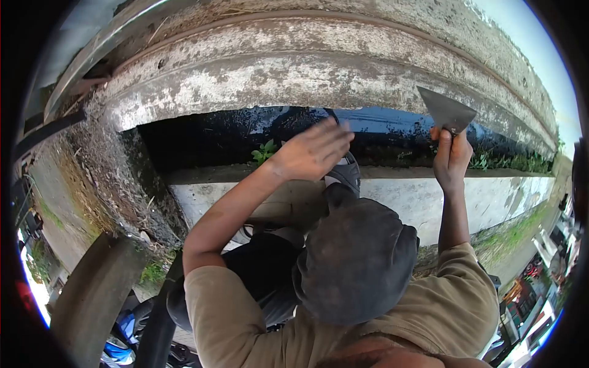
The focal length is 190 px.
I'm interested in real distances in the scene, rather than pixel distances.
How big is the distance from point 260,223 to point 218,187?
0.621 feet

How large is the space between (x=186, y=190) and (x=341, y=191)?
0.53 metres

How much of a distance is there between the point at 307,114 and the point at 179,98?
2.174 ft

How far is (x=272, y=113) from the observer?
85.9 centimetres

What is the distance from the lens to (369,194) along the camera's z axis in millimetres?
599

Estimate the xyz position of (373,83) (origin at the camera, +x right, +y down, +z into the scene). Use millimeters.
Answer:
(119, -166, 261)

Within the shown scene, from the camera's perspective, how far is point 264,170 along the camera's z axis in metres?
0.33

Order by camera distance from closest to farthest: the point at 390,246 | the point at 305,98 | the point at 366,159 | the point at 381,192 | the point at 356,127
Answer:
1. the point at 390,246
2. the point at 305,98
3. the point at 381,192
4. the point at 366,159
5. the point at 356,127

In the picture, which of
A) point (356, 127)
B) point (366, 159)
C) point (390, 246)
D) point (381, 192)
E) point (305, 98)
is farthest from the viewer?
point (356, 127)

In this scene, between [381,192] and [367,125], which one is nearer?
[381,192]

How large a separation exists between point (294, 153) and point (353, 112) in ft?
2.28

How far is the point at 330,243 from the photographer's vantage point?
171mm

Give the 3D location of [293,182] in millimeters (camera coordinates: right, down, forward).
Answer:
(-22, -7, 579)

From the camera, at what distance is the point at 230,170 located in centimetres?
65.2

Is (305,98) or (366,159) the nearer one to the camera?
(305,98)

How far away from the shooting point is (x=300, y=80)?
26.2 cm

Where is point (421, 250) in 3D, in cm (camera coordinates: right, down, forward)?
(61.0, 33.3, 76.5)

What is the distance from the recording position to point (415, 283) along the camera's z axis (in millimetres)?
220

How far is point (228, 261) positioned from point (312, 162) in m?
0.48

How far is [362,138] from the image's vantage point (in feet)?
2.99

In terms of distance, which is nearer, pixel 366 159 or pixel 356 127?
pixel 366 159

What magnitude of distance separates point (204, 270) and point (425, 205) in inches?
29.96

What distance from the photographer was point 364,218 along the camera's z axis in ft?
0.62
